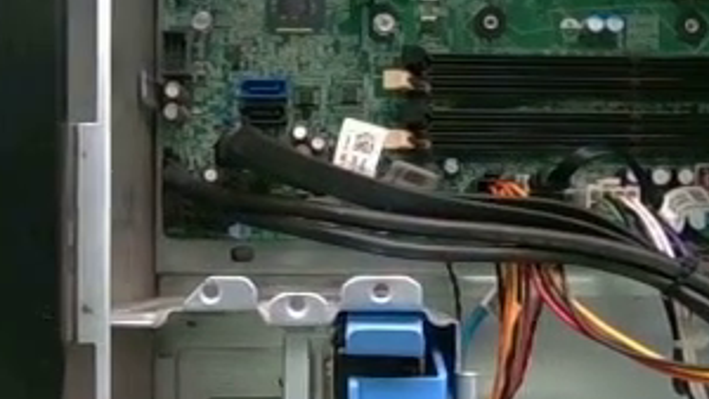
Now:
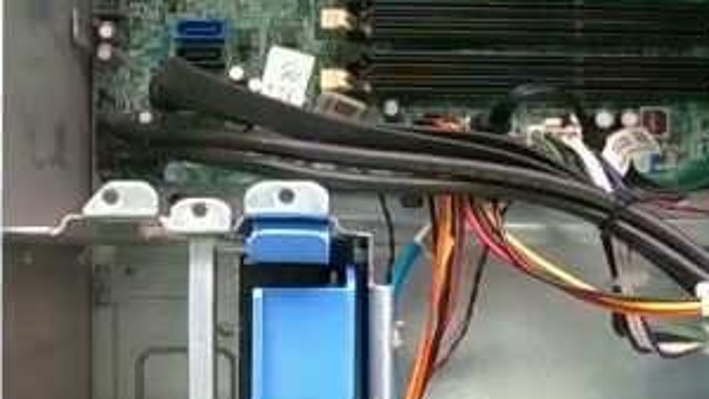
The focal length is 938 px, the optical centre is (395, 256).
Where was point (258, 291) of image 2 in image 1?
[354, 381]
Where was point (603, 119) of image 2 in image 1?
[660, 176]
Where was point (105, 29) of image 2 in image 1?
[171, 89]
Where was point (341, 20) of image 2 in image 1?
[403, 80]
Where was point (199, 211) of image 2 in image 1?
[297, 305]
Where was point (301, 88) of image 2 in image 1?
[373, 159]
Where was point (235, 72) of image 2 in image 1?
[298, 130]
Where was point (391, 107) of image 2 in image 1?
[451, 165]
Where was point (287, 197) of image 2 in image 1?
[381, 291]
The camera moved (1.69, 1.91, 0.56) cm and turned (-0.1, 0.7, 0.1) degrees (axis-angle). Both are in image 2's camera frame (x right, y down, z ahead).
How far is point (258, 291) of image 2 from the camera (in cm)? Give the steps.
In image 1: (354, 381)
Lens distortion: small
Corrected for the turn = (354, 381) rotated by (0.1, -0.7, -0.1) degrees = (343, 379)
Disparity in y = 379 - 291 = 88 px
Pixels from centre = 379 - 256 = 123 px
Depth = (focal length * move down - pixels from centre * move ahead) / disparity = (938 * 1.91 - 123 * 0.56) / 88 = (1791.58 - 68.88) / 88 = 1722.7 / 88 = 19.6 cm
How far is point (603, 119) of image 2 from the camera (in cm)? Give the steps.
In image 1: (660, 176)
Lens distortion: small
Corrected for the turn = (660, 176) rotated by (0.1, -0.7, -0.1) degrees = (648, 174)
Disparity in y = 174 - 119 = 55 px
Pixels from centre = 174 - 256 = -82 px
Depth = (focal length * move down - pixels from centre * move ahead) / disparity = (938 * 1.91 - (-82) * 0.56) / 55 = (1791.58 - (-45.92)) / 55 = 1837.5 / 55 = 33.4 cm
